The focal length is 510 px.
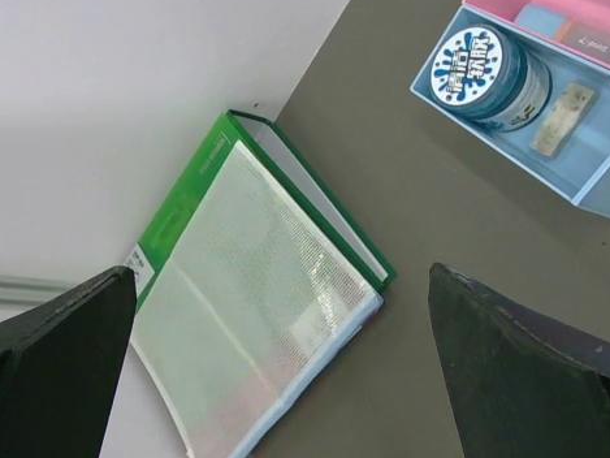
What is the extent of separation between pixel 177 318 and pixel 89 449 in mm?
528

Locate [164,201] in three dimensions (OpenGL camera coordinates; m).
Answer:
(-0.182, 0.036, -0.646)

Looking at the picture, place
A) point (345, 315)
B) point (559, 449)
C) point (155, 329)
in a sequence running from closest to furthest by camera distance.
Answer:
point (559, 449), point (345, 315), point (155, 329)

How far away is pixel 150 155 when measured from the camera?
61.0cm

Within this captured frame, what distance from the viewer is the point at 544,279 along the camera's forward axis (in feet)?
1.273

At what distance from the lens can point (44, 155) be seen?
0.544m

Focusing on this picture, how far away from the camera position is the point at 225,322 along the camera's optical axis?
575 millimetres

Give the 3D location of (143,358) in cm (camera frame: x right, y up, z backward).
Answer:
(-21.4, -17.1, -66.7)

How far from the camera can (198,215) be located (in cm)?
60.4

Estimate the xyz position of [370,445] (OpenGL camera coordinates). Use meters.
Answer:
(0.059, -0.199, -0.476)

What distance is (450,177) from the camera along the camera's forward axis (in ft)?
1.511

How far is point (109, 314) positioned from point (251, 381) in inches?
17.49

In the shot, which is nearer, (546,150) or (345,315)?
(546,150)

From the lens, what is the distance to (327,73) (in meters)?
0.605

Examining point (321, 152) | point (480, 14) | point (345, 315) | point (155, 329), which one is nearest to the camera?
point (480, 14)

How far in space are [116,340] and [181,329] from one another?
509mm

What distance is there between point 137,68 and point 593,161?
435 mm

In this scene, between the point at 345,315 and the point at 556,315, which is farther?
the point at 345,315

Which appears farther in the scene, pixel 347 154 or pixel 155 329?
pixel 155 329

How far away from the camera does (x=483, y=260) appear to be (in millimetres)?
425

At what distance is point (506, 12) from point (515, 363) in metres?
0.395

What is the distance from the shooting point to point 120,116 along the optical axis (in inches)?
21.91

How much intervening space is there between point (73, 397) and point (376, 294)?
373mm
